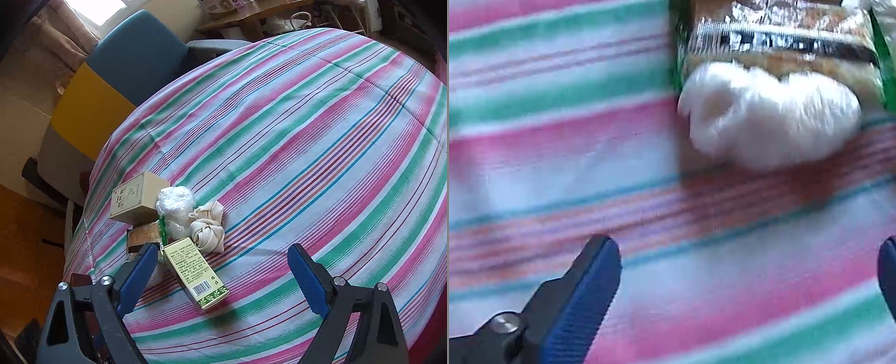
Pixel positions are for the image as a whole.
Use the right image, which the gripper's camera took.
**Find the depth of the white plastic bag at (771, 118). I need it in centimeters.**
15.7 centimeters

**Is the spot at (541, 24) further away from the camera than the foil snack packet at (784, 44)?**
yes

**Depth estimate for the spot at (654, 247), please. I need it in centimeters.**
17.0 centimeters

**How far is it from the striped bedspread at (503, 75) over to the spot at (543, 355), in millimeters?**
159 millimeters

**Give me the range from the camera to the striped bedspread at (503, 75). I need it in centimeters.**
19.5 centimeters

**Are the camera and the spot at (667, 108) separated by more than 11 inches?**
no

